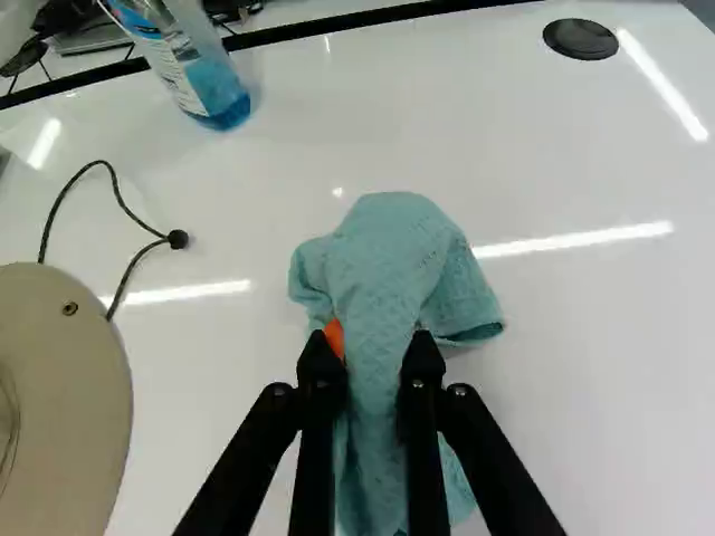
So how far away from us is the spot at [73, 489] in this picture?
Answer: 164 millimetres
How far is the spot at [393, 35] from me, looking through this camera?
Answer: 346 millimetres
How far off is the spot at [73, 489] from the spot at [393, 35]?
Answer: 544 millimetres
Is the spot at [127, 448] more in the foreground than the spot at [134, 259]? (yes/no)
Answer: yes
